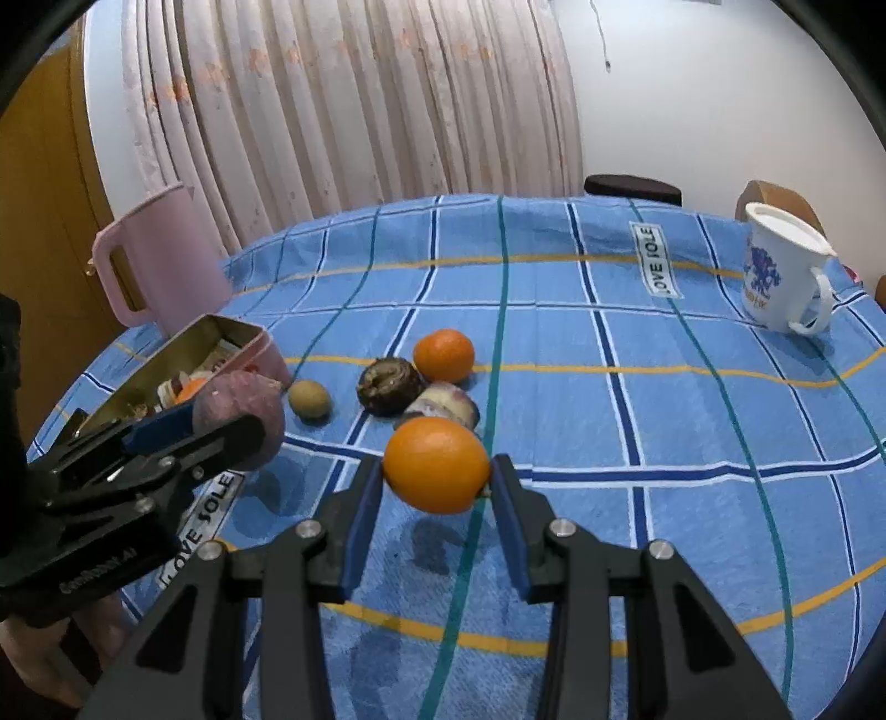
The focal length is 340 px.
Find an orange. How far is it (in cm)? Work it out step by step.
Location: (435, 463)
Edges: (391, 436), (477, 492)
Span in pixels = √((477 - 391)² + (492 - 436)²) = 103 px
Actual span ≈ 3.5 cm
Depth = focal length × actual span / span in pixels = 340 × 3.5 / 103 = 11.6 cm
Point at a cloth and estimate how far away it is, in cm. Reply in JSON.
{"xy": [693, 426], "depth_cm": 14.3}
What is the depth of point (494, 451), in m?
0.17
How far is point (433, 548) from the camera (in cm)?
13.3
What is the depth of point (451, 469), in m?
0.11
